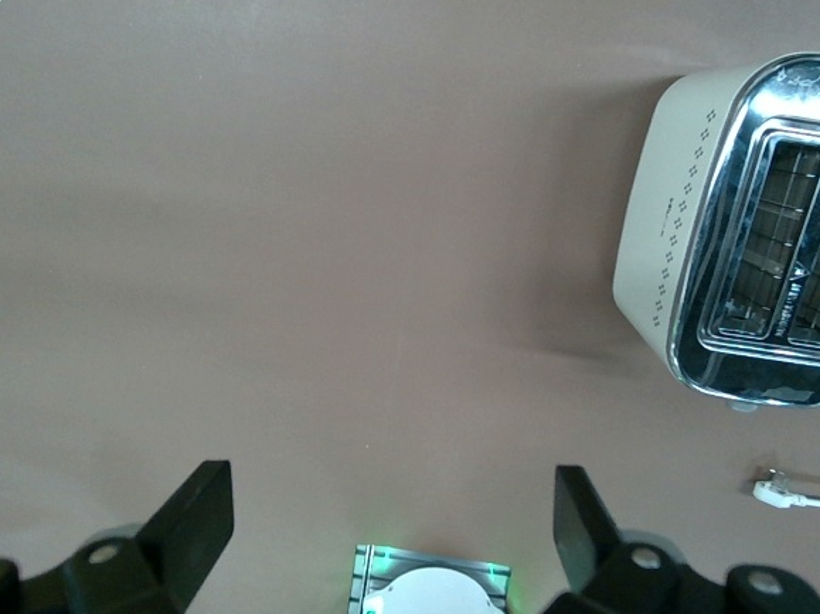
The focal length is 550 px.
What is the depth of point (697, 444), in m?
0.626
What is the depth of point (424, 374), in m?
0.616
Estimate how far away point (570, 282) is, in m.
0.578
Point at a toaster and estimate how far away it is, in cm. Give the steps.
Location: (749, 275)
Endpoints: (748, 68), (748, 408)
Size in pixels = 408 - 68 = 340 px
True size ≈ 24.9 cm
Depth = focal length * true size / size in pixels = 550 * 24.9 / 340 = 40.3 cm
